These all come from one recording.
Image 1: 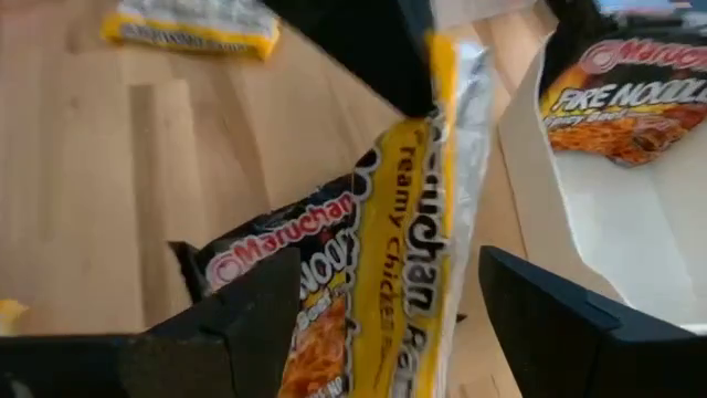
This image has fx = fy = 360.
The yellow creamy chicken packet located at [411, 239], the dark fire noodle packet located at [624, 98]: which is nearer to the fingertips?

The yellow creamy chicken packet

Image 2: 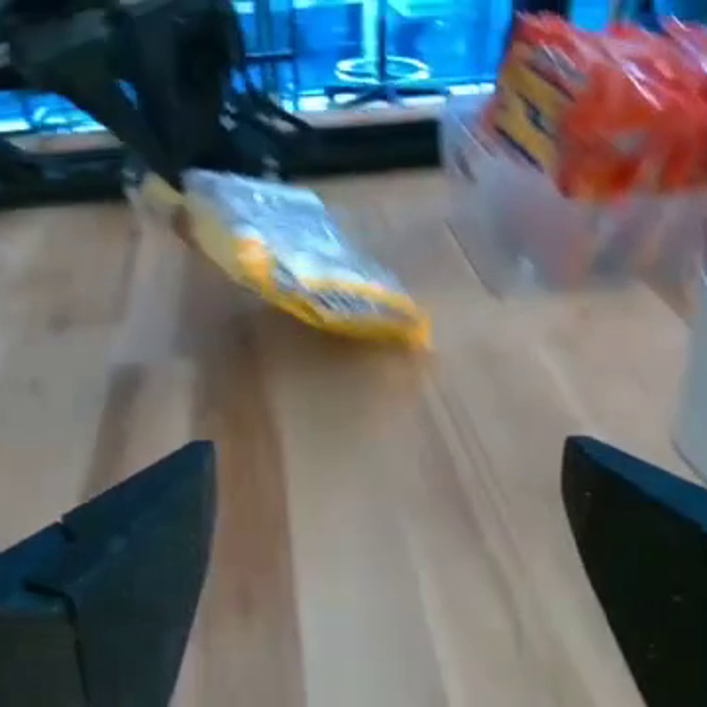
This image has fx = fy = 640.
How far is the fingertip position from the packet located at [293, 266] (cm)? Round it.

17 centimeters

